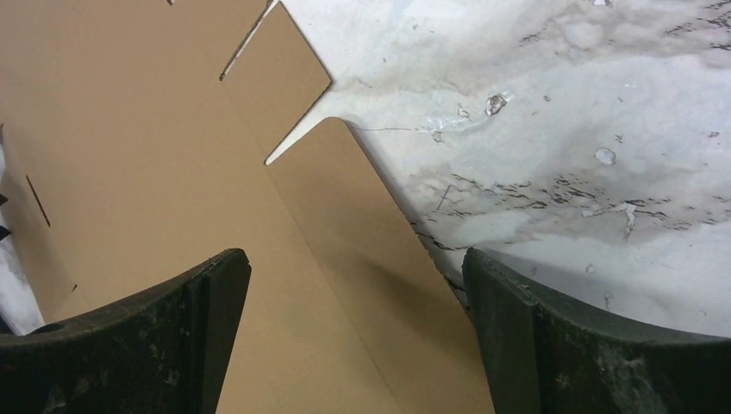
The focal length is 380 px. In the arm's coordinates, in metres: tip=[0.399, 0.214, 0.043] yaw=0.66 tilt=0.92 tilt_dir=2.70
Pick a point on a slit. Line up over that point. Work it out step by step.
Slit: pixel (26, 176)
Going straight down, the gripper lands at: (386, 246)
Error right in the picture: about -0.415 m
Error up in the picture: about 0.036 m
Picture right, in the arm's axes = (cos(yaw), sin(yaw)) = (cos(0.66), sin(0.66)) = (0.790, 0.613)
Picture up, in the arm's axes = (-sin(yaw), cos(yaw)) = (-0.613, 0.790)
Move = error right * picture right + error up * picture up = -0.415 * (0.790, 0.613) + 0.036 * (-0.613, 0.790) = (-0.350, -0.226) m
Target = tip + move = (0.399, 0.214) + (-0.350, -0.226) = (0.049, -0.012) m
Length of the move = sqrt((-0.350)^2 + (-0.226)^2) = 0.417 m
Lined up already (within 0.02 m)? 0.417 >= 0.02, so no
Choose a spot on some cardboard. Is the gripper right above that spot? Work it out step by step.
Cardboard: pixel (140, 140)
Going straight down, the gripper lands at: (386, 246)
Error right in the picture: about -0.196 m
Error up in the picture: about 0.059 m
Picture right, in the arm's axes = (cos(yaw), sin(yaw)) = (cos(0.66), sin(0.66)) = (0.790, 0.613)
Picture up, in the arm's axes = (-sin(yaw), cos(yaw)) = (-0.613, 0.790)
Move = error right * picture right + error up * picture up = -0.196 * (0.790, 0.613) + 0.059 * (-0.613, 0.790) = (-0.191, -0.074) m
Target = tip + move = (0.399, 0.214) + (-0.191, -0.074) = (0.208, 0.140) m
Length of the move = sqrt((-0.191)^2 + (-0.074)^2) = 0.205 m
Lined up (within 0.02 m)? 0.205 >= 0.02, so no
